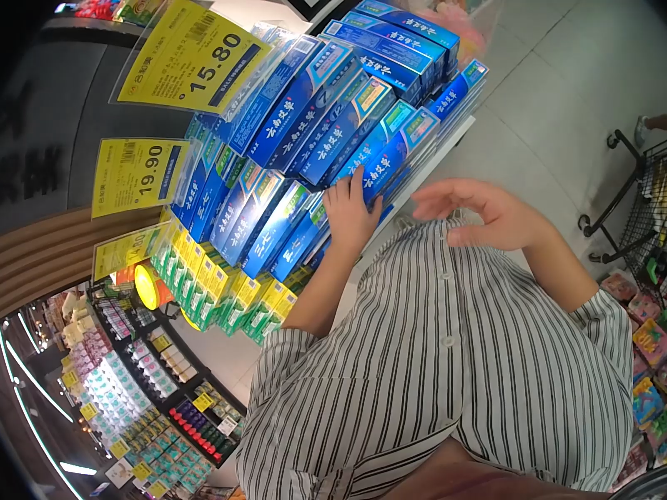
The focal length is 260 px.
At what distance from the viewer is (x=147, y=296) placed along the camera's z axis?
60.7 cm

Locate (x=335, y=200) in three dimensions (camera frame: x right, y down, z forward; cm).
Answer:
(0.2, -8.6, 43.6)

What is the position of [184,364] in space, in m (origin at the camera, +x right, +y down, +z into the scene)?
(-1.662, 1.207, 2.236)

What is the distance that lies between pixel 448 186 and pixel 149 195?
505mm

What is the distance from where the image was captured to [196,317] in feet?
1.87

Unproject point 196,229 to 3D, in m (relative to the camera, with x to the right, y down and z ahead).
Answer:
(-0.290, -0.046, 0.484)

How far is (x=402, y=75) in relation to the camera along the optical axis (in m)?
0.34

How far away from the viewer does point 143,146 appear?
320 mm

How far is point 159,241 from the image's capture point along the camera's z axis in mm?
539

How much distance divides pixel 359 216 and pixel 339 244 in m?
0.06

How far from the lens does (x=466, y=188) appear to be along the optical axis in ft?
0.72

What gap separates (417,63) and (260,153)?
0.30 m

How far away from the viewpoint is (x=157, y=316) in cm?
224.3

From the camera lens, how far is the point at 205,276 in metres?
0.52

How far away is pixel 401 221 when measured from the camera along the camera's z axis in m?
1.22

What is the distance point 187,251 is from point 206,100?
0.34 meters

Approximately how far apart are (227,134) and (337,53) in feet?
0.71

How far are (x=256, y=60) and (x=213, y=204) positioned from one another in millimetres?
284
